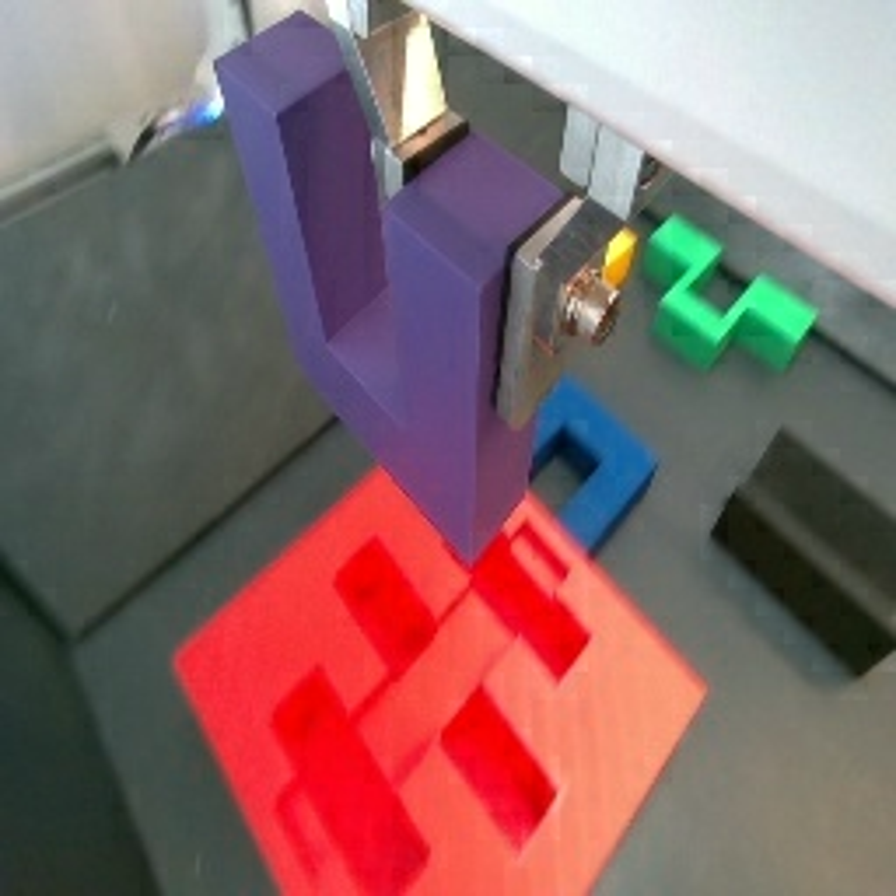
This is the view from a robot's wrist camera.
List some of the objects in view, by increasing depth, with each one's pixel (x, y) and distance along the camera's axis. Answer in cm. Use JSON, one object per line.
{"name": "red puzzle board", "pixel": [383, 715], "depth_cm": 32.7}
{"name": "black rectangular block", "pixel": [820, 544], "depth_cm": 42.3}
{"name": "blue U-shaped block", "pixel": [617, 470], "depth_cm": 42.8}

